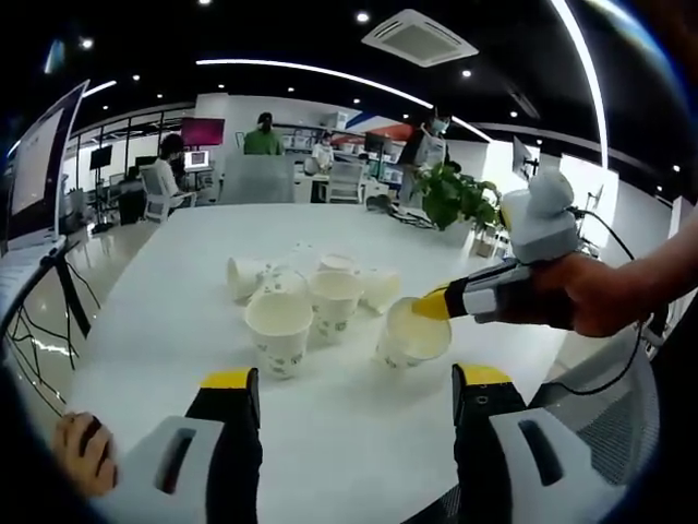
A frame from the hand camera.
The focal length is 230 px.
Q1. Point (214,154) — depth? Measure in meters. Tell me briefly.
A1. About 3.44 m.

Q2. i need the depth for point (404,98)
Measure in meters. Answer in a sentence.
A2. I'd estimate 4.43 m.

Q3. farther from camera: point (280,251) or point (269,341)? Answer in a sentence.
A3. Point (280,251) is more distant.

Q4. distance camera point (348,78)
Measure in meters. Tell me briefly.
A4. About 2.99 m from the camera.

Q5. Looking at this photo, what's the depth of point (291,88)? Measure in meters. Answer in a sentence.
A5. The depth is 3.56 m.

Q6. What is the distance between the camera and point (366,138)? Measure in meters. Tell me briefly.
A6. Somewhere near 3.68 m.

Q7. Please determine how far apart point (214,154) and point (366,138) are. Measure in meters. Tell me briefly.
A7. Around 2.92 m.

